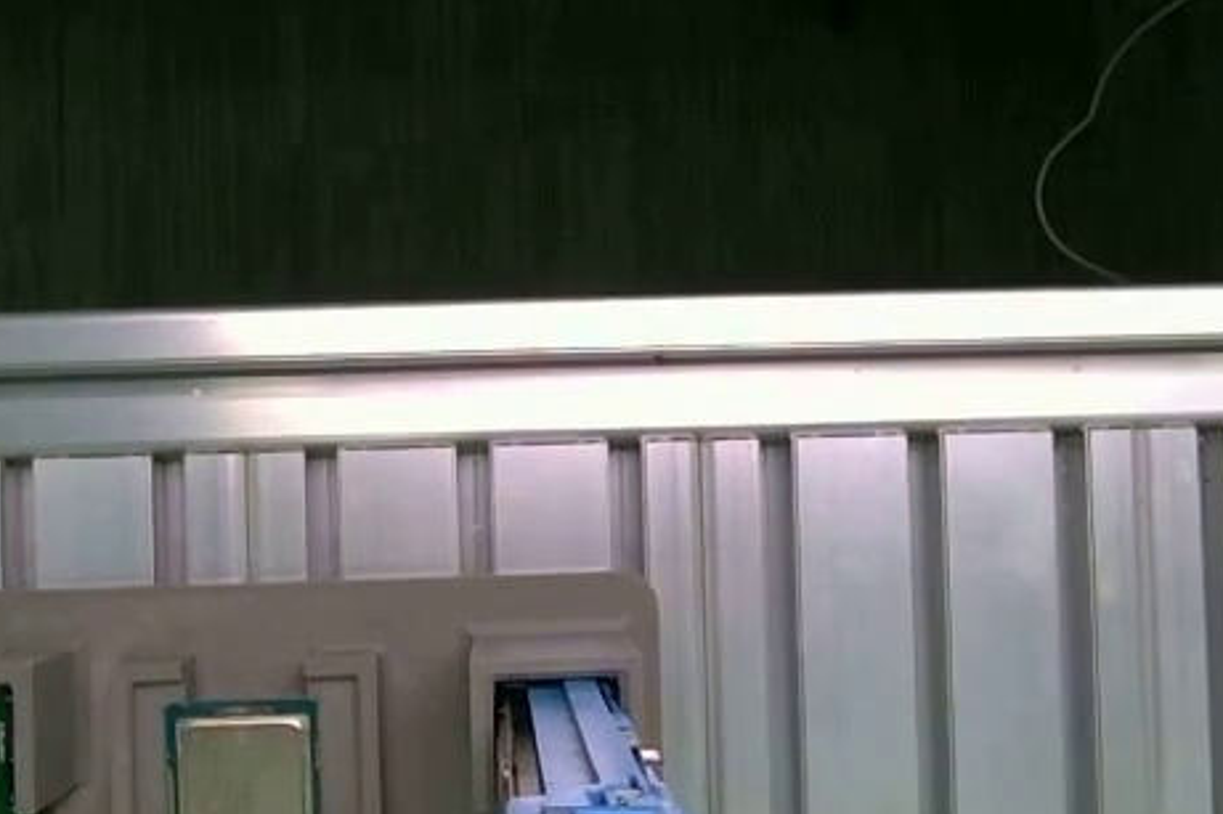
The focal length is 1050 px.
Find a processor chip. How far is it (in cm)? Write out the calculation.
Location: (245, 756)
Endpoints: (171, 778), (317, 778)
Size in pixels = 317 - 171 = 146 px
True size ≈ 3.5 cm
Distance from the camera = focal length · true size / size in pixels = 1050 · 3.5 / 146 = 25.2 cm
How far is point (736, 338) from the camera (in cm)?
27.4
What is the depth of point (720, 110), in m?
1.10
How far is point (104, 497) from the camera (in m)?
0.27
